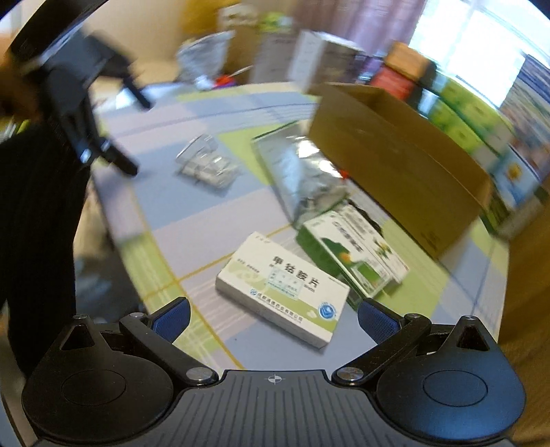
From the look of it, the cardboard box located at <395, 144> is 0.350m from the camera.
From the look of it, the white medicine box located at <285, 285> is 0.250m from the camera.
Of pixel <130, 181> and pixel <334, 105>, the lower depth value goes to pixel <130, 181>.
The distance between the camera and pixel <430, 160> comes out to 0.315m.
Checking pixel <199, 66> against pixel <389, 317>, the one with less depth is pixel <389, 317>.
The z-distance from the camera to pixel <439, 318> is 0.306m.
The distance of the white medicine box located at <285, 285> from pixel <357, 131> is about 0.295m.
The segment joining the cardboard box located at <395, 144> and pixel <439, 318> has a length of 0.270m.
